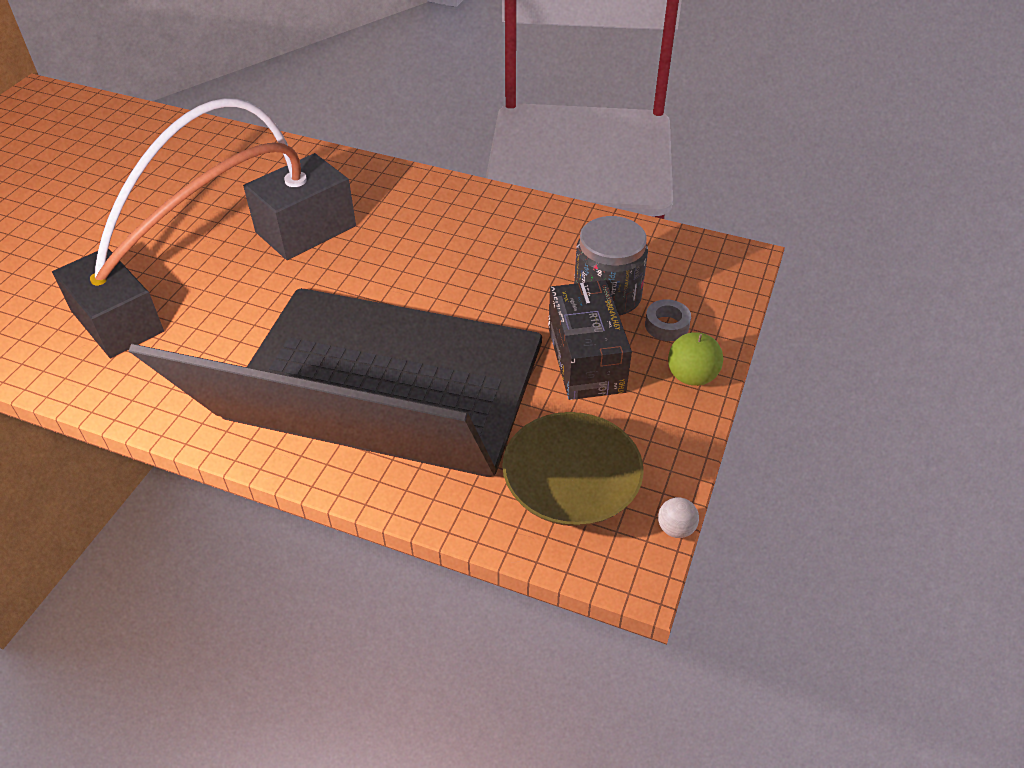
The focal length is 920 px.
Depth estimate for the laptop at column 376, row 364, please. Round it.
approx. 106 centimeters
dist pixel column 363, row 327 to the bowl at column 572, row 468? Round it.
approx. 32 centimeters
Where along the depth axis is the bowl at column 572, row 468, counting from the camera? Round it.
approx. 97 centimeters
